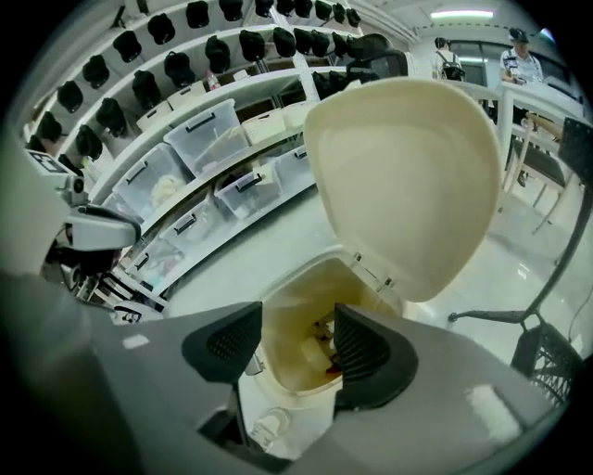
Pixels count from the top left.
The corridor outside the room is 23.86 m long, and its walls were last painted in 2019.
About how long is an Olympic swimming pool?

50 metres

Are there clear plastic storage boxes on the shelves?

Yes, there are several clear plastic boxes on the shelves.

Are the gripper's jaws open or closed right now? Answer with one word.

Open

Looking at this photo, is the bin at (287, 306) farther from the camera than the surface at (201, 129)?

No.

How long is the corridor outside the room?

The corridor outside the room is 23.86 m long.

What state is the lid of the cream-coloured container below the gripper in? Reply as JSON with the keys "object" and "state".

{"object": "lid", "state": "open"}

